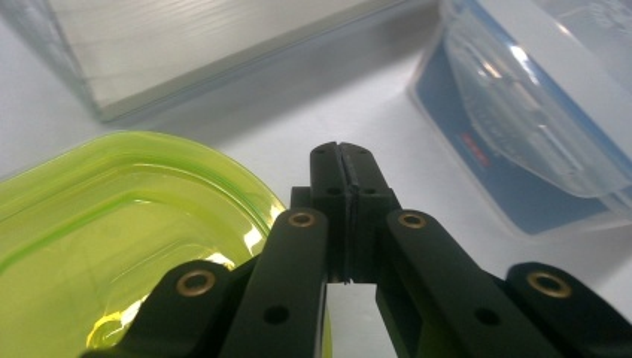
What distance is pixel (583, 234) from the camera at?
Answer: From the viewpoint of this photo, pixel (583, 234) is 16.9 centimetres away.
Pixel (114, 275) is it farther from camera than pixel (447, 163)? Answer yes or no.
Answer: no
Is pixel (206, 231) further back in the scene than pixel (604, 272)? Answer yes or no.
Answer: no
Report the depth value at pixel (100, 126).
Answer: From the lens, pixel (100, 126) is about 16.3 centimetres away.
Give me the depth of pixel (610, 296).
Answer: The camera depth at pixel (610, 296) is 15.7 centimetres.
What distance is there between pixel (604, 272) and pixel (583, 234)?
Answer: Going straight from pixel (604, 272) to pixel (583, 234) covers 1.9 centimetres.
